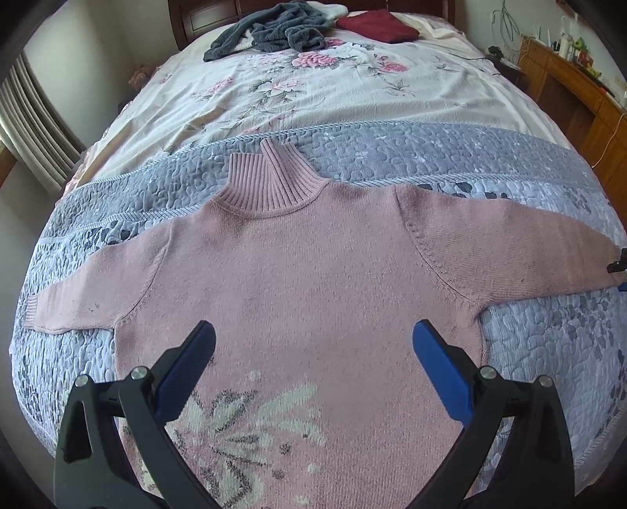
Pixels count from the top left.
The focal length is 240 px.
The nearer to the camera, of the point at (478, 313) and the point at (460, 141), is the point at (478, 313).
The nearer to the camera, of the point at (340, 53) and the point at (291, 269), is the point at (291, 269).
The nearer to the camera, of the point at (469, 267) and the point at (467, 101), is the point at (469, 267).
